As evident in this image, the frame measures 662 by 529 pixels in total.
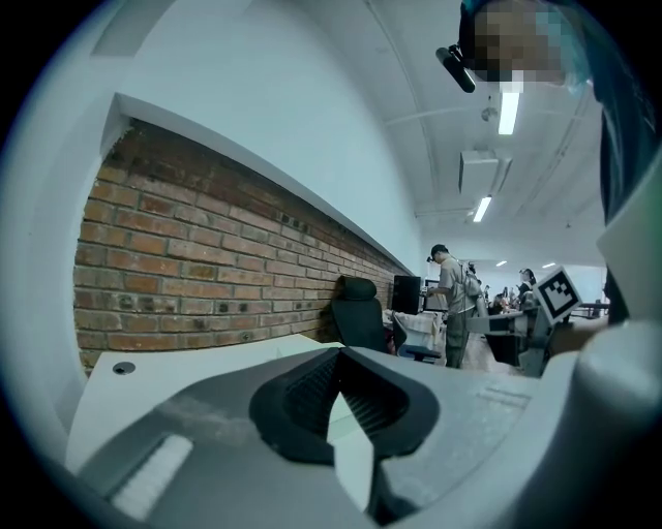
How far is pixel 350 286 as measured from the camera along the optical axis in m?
0.971

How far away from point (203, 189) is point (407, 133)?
247.7cm

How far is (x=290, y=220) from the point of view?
2.364 ft

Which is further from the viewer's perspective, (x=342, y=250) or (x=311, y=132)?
(x=342, y=250)

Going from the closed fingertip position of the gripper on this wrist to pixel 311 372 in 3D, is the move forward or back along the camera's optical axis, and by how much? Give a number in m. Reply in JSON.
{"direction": "back", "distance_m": 0.039}

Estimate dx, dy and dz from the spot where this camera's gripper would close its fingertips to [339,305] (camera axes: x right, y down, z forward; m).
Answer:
(0.016, 0.168, 0.802)

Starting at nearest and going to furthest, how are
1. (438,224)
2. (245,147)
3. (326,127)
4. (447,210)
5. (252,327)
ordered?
1. (245,147)
2. (252,327)
3. (326,127)
4. (447,210)
5. (438,224)

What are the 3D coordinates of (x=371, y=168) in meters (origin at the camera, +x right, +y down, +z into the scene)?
(0.301, -0.833, 1.159)

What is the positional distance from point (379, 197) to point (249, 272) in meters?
1.198

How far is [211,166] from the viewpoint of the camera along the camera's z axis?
0.406 metres

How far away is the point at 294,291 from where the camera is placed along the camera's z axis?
0.750 m

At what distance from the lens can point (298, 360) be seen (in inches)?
3.26

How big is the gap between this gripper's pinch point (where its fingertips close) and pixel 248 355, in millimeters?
535

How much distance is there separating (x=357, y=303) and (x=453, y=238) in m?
4.380

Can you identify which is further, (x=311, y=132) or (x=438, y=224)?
(x=438, y=224)

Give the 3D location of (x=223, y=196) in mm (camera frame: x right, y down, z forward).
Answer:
(-402, -258, 462)

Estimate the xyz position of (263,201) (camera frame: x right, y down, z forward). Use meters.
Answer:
(-0.307, -0.281, 0.597)

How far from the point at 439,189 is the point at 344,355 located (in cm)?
399.3

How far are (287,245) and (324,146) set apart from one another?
1.756ft

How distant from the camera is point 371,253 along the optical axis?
1.543m

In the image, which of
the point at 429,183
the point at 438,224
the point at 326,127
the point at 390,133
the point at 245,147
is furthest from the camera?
the point at 438,224

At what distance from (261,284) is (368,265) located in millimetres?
1085

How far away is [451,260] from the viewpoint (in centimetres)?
155.2

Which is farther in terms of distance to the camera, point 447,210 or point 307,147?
point 447,210

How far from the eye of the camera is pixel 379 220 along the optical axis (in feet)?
4.248

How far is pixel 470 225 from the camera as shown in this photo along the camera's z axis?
349.8cm

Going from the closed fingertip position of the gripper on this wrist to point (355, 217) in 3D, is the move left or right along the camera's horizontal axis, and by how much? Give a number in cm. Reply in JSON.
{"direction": "right", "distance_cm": 11.4}
